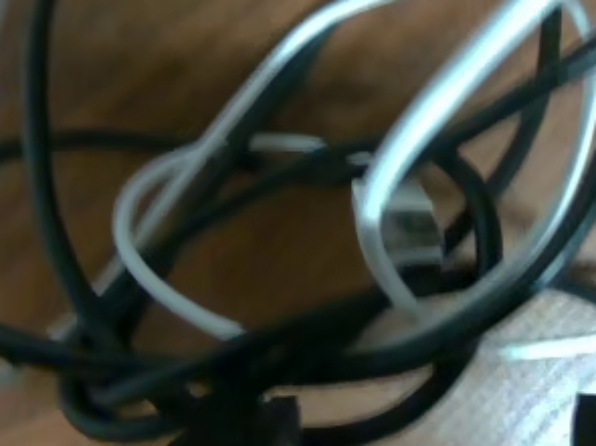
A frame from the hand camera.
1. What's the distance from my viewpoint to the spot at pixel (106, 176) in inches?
From the lens, the spot at pixel (106, 176) is about 6.6 inches away.
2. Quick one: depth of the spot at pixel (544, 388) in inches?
The spot at pixel (544, 388) has a depth from the camera of 5.9 inches.
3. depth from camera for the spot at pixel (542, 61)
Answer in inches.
The spot at pixel (542, 61) appears at a camera distance of 5.8 inches.
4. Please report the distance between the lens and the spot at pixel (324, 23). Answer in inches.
Judging by eye, the spot at pixel (324, 23) is 6.2 inches from the camera.
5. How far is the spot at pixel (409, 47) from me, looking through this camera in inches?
From the viewpoint of this photo, the spot at pixel (409, 47) is 6.1 inches away.
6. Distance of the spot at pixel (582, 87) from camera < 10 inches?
Yes
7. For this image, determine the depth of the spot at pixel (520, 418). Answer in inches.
Seen from the camera, the spot at pixel (520, 418) lies at a depth of 6.0 inches.
